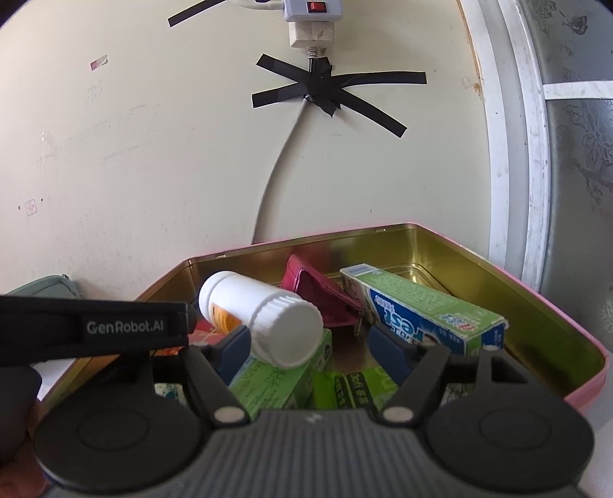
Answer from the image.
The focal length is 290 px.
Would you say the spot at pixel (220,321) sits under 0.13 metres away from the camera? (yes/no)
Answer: no
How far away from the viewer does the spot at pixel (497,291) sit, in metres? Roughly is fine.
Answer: 0.18 metres
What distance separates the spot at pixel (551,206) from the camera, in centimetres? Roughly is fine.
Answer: 30 centimetres
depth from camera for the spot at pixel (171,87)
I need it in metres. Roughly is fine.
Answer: 0.28 metres
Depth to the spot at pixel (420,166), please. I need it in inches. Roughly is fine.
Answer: 14 inches
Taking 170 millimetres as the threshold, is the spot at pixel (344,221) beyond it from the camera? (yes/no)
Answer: yes
